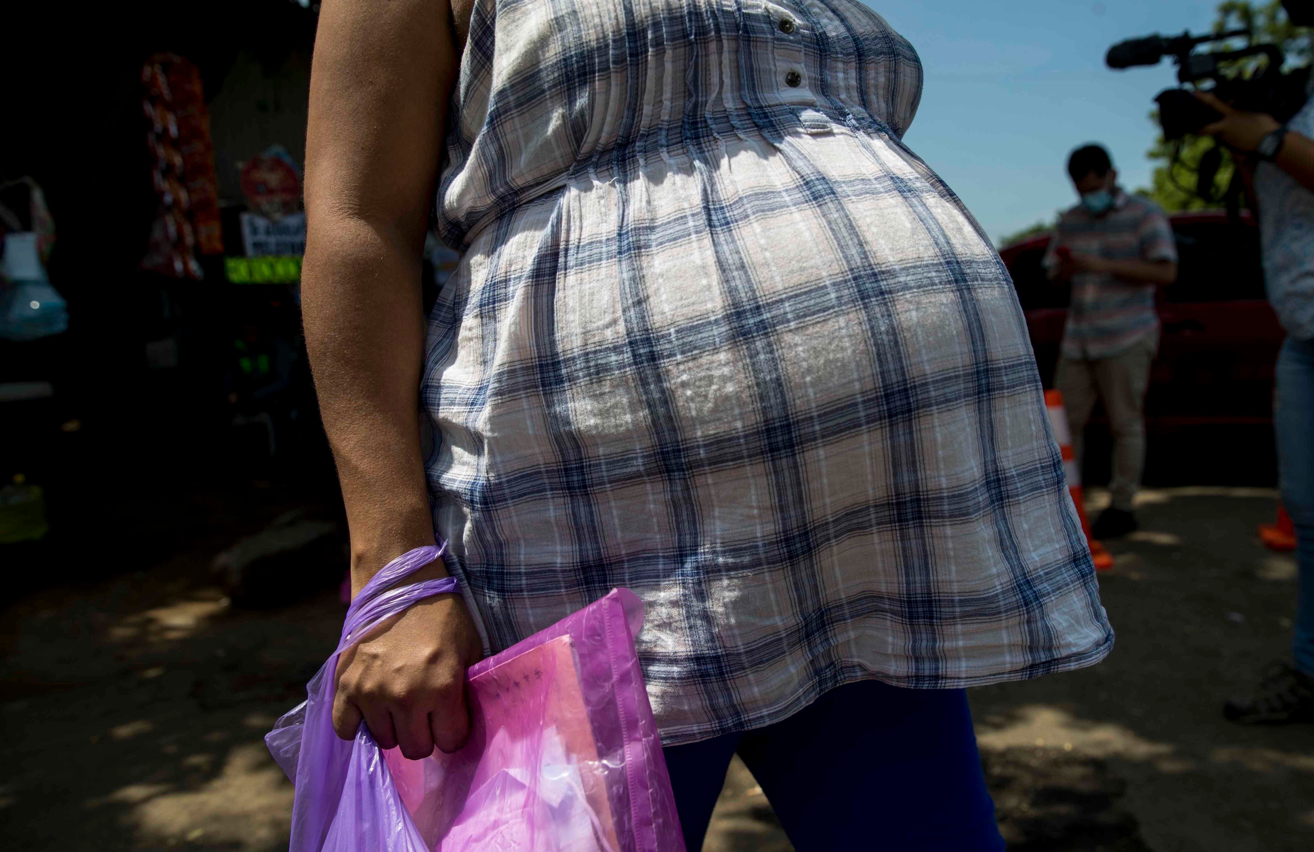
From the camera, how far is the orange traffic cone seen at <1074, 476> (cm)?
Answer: 461.0 centimetres.
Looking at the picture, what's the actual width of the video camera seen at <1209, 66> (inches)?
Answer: 11.0 inches.
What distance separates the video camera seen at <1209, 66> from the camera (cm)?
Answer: 327.0 centimetres.
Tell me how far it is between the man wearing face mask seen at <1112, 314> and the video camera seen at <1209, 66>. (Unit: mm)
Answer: 1730 millimetres.
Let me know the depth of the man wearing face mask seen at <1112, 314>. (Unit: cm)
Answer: 488.0 centimetres.
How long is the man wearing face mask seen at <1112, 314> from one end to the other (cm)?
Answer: 160.7 centimetres.
